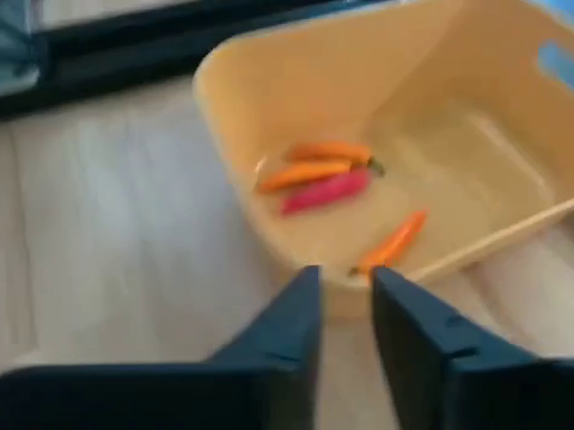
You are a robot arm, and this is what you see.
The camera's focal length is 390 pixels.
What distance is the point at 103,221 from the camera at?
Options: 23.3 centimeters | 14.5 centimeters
23.3 centimeters
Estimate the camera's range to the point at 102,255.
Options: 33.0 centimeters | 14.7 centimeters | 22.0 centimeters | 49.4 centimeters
22.0 centimeters
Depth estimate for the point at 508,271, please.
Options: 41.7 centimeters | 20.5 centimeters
20.5 centimeters
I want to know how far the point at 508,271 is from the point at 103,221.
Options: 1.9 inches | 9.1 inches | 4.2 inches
9.1 inches
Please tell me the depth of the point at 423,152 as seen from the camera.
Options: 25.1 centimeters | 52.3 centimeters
25.1 centimeters
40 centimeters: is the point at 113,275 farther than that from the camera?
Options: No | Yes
No
